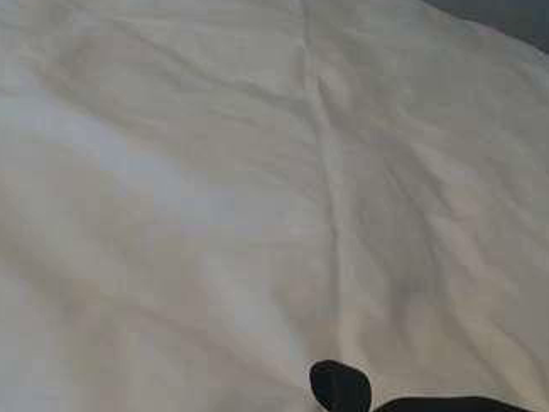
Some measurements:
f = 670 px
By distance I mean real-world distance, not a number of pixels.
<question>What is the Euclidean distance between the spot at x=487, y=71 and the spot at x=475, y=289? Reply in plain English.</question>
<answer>About 582 mm, straight-line.</answer>
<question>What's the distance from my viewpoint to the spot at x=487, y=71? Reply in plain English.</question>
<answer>Approximately 891 mm.</answer>
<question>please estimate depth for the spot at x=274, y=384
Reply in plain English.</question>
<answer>About 244 mm.</answer>
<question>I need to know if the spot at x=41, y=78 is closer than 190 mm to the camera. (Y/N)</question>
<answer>N</answer>
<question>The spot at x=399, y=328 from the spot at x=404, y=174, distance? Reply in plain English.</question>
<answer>I'd say 186 mm.</answer>
